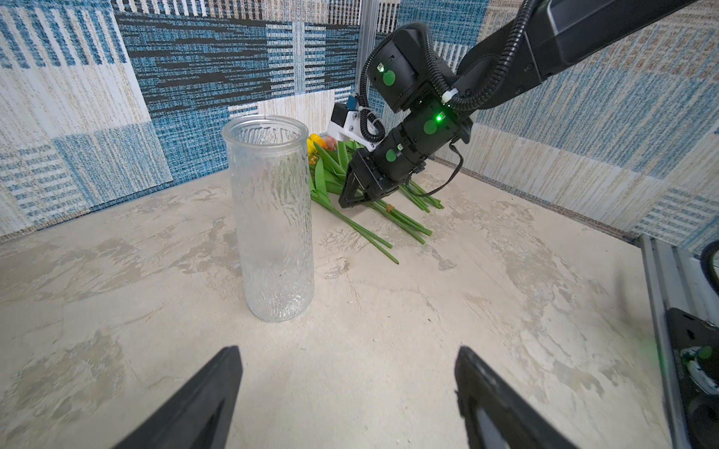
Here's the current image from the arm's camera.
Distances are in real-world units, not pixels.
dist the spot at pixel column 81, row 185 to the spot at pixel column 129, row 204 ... 7 cm
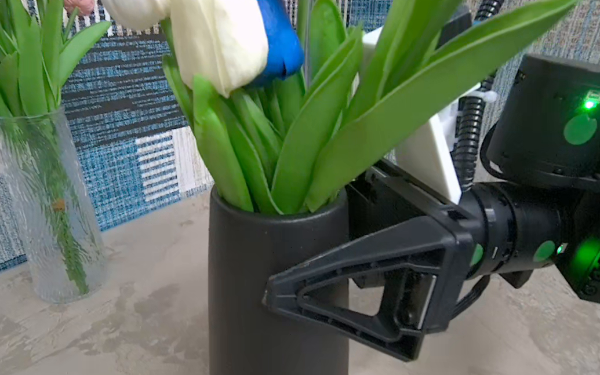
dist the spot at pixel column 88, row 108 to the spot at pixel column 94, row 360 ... 35 cm
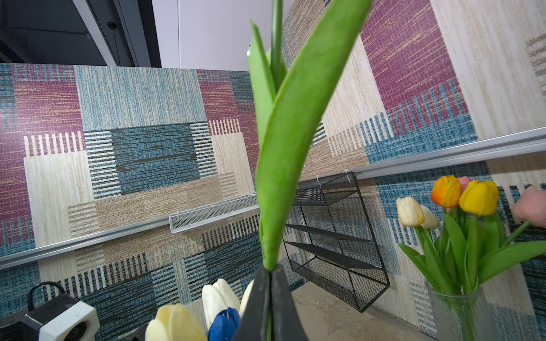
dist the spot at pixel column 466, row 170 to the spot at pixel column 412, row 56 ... 23 cm
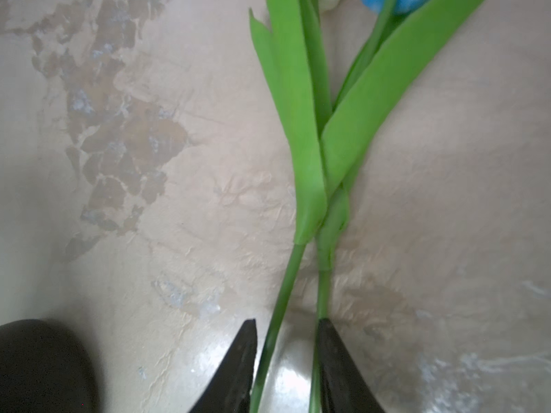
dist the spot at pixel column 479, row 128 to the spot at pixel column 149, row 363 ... 19 cm
